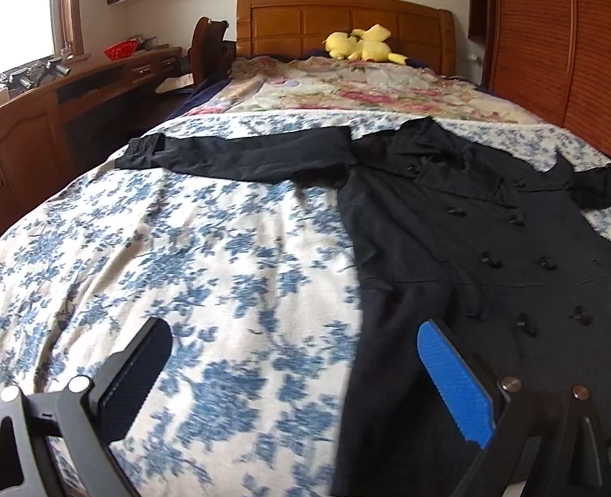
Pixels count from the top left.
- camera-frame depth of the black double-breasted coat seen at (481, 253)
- around 286 mm
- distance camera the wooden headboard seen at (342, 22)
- around 1437 mm
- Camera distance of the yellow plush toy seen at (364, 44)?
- around 1393 mm
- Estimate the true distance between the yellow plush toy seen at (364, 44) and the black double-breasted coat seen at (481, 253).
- around 1638 mm
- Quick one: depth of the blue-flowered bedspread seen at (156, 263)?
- around 286 mm
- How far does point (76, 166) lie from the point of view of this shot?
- around 850 mm
